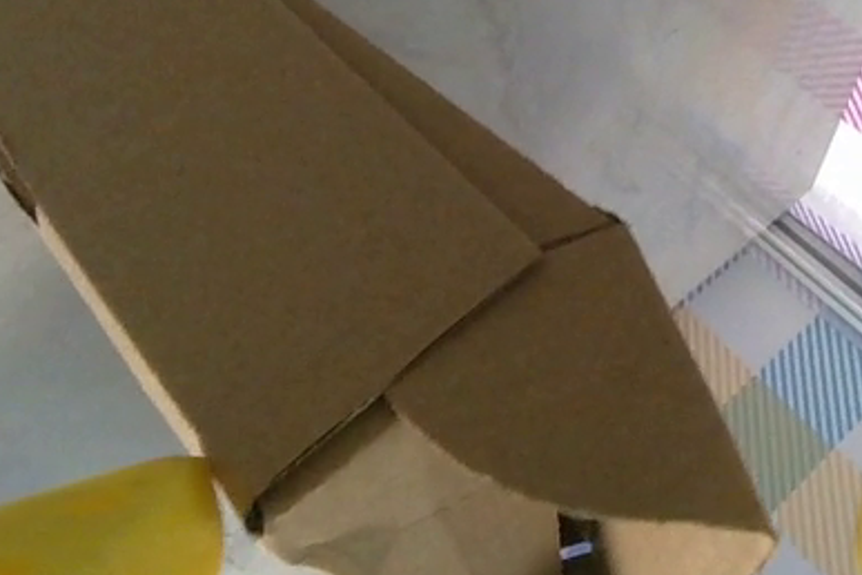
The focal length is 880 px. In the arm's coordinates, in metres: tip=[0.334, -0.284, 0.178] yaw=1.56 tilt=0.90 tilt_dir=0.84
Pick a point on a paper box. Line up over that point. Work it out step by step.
Paper box: pixel (419, 355)
Spot straight below the gripper: (536, 501)
Gap right in the picture: about 0.001 m
Gap up in the picture: about 0.007 m
Picture right, in the arm's axes = (cos(yaw), sin(yaw)) = (cos(1.56), sin(1.56)) = (0.011, 1.000)
Picture up, in the arm's axes = (-sin(yaw), cos(yaw)) = (-1.000, 0.011)
Move = gap right * picture right + gap up * picture up = 0.001 * (0.011, 1.000) + 0.007 * (-1.000, 0.011) = (-0.007, 0.001) m
Target = tip + move = (0.334, -0.284) + (-0.007, 0.001) = (0.327, -0.283) m
Distance to move = sqrt((-0.007)^2 + 0.001^2) = 0.007 m
Already lined up (within 0.02 m)? 0.007 < 0.02, so yes
